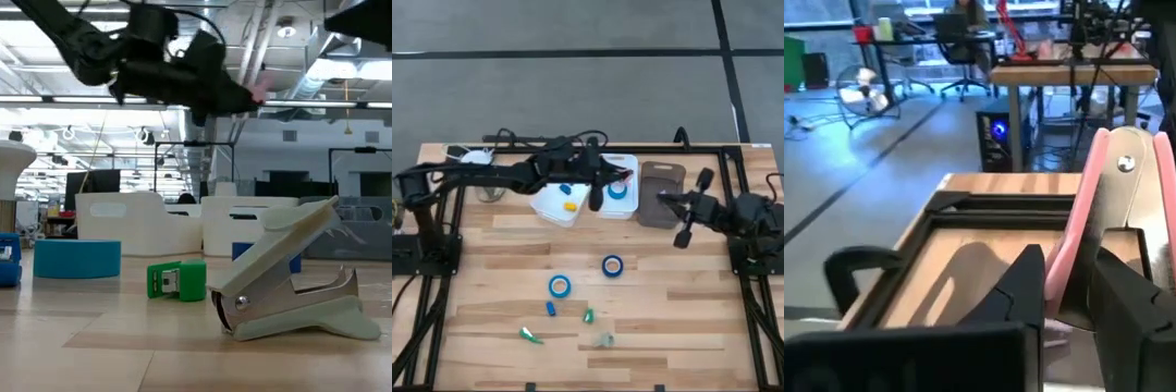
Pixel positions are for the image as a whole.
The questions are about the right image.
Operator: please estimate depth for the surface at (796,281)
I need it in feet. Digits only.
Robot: 6.1
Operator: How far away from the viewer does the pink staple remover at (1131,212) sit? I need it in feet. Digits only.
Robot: 0.3
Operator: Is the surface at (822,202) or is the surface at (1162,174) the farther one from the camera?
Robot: surface at (822,202)
